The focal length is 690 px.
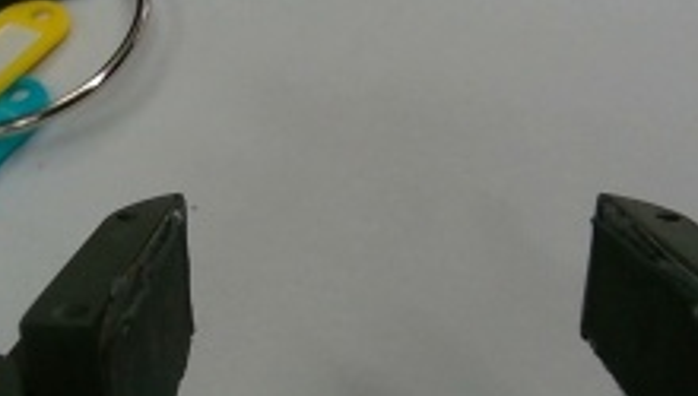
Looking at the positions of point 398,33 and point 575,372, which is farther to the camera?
point 398,33

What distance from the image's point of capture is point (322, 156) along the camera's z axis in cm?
18.0

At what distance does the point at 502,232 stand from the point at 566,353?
32mm

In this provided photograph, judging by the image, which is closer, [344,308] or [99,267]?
[99,267]

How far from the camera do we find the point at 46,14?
19.9 cm

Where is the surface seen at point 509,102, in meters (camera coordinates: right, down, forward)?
(0.045, -0.027, 0.194)

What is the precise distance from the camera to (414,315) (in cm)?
15.8

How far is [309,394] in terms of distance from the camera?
147 millimetres

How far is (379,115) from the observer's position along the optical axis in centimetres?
18.8

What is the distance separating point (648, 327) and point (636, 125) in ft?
0.404

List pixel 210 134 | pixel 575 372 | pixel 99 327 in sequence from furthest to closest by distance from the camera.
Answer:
pixel 210 134, pixel 575 372, pixel 99 327

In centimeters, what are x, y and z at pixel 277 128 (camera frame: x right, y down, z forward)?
(-1.9, -1.9, 18.4)

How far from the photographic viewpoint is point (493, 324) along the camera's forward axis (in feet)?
0.520

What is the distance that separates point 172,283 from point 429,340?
0.082 meters

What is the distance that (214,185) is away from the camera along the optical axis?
17.3 cm

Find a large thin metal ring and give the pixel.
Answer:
[141,7]

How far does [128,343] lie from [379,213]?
4.15 inches

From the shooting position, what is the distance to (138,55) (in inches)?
7.64
